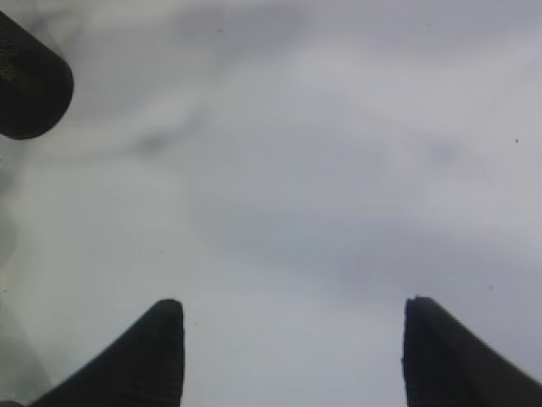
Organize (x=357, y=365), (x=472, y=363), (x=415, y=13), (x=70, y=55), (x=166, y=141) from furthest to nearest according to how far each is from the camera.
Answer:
(x=70, y=55) > (x=166, y=141) > (x=415, y=13) > (x=357, y=365) > (x=472, y=363)

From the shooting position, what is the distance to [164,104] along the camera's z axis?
1.295 feet

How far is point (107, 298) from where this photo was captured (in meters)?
0.364

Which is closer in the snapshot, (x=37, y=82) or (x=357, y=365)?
(x=357, y=365)

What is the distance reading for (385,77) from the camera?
34.6cm

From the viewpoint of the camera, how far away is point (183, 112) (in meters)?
0.387

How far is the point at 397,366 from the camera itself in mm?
296

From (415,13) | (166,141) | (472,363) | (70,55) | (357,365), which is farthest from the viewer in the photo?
(70,55)

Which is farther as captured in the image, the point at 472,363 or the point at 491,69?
the point at 491,69

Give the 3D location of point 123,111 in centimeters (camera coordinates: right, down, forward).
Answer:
(-11.4, -7.2, 40.4)

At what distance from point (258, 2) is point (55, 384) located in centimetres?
31.1

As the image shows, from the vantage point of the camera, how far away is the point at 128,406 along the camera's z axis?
3.36 inches

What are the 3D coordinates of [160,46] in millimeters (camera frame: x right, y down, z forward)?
(-87, -124, 411)

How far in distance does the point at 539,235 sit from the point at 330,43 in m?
0.188

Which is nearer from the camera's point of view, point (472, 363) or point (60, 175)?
point (472, 363)

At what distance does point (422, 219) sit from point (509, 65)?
0.372 ft

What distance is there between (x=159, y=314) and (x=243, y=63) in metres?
0.303

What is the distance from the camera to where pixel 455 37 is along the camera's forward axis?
1.113 feet

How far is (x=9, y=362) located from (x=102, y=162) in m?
0.156

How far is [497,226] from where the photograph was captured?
0.300 m

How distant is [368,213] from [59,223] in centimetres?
23.2

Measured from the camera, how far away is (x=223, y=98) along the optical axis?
380 mm

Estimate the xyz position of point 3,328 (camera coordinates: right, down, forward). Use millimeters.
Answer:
(-194, 91, 384)
